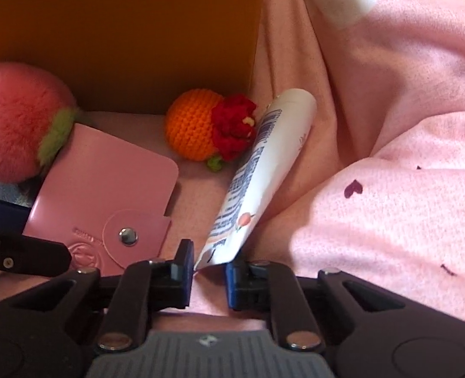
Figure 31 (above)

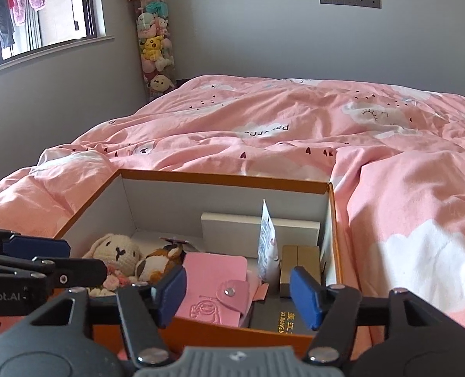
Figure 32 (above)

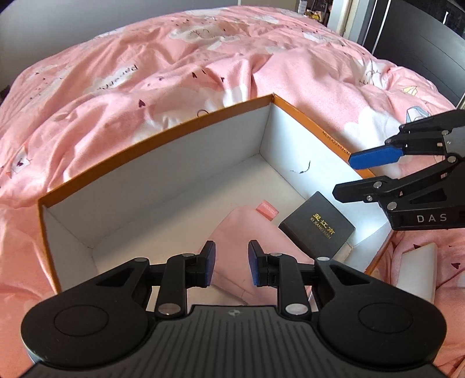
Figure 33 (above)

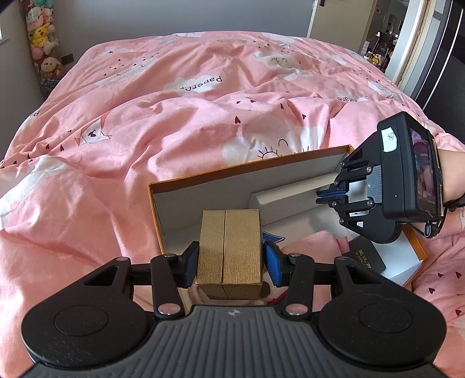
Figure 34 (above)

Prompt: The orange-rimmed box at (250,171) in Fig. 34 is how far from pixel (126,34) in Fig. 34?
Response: Roughly 193.9 centimeters

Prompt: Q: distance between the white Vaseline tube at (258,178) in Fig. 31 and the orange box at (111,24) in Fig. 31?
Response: Roughly 10.9 centimeters

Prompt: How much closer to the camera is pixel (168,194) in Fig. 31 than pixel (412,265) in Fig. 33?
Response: 3.1 centimeters

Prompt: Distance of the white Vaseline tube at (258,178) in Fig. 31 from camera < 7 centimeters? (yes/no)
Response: No

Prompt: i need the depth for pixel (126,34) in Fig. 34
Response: Roughly 130.6 centimeters

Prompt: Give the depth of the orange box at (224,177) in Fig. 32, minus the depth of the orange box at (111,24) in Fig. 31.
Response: 23.1 centimeters

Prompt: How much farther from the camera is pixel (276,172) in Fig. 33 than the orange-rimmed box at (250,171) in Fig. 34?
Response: 7.5 centimeters

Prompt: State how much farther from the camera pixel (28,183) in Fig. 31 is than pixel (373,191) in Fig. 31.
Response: Roughly 4.7 centimeters

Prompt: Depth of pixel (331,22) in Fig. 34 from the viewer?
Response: Roughly 148.8 centimeters

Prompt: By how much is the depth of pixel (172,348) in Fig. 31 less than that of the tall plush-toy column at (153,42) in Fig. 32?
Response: 195.1 centimeters

